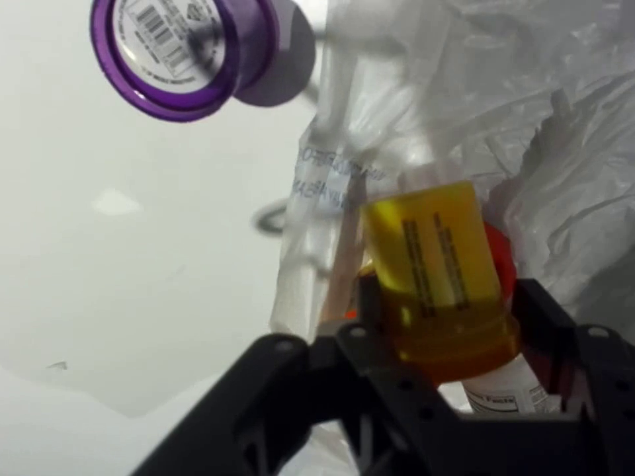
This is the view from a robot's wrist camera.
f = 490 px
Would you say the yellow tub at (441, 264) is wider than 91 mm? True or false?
false
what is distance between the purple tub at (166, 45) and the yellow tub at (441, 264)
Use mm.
around 108 mm
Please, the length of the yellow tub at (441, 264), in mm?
around 60 mm
